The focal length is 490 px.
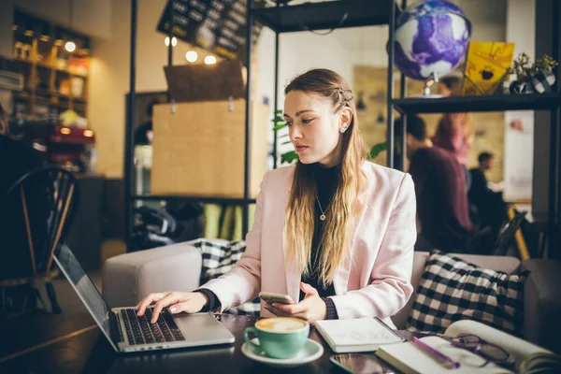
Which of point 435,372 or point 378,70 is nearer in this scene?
point 435,372

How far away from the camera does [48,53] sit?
265 inches

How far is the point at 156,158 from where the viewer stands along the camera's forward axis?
7.98 ft

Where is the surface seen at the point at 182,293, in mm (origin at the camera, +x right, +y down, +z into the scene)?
(-225, 244, 1131)

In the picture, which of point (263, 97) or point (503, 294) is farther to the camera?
point (263, 97)

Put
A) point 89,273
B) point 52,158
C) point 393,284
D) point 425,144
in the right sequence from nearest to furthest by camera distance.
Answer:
point 393,284 → point 425,144 → point 89,273 → point 52,158

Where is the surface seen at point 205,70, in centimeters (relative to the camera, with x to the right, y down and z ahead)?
(-36, -55, 234)

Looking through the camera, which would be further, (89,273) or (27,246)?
(89,273)

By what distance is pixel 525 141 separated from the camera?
6.45 meters

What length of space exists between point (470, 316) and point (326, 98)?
0.88 metres

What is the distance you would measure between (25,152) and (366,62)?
705cm

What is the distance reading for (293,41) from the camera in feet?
21.4

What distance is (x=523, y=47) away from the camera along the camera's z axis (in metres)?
5.96

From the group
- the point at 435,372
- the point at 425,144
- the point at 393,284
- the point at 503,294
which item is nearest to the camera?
the point at 435,372

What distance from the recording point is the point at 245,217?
2.25m

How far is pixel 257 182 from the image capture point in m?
2.35

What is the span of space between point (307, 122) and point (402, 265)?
1.54 ft

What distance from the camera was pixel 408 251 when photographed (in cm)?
135

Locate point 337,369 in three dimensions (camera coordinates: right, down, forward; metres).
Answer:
(0.09, 0.29, 0.78)

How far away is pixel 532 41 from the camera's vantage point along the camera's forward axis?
19.8 ft

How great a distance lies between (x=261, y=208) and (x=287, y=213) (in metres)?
0.14

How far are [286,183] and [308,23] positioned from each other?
122 centimetres

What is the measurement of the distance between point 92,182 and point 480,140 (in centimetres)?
571
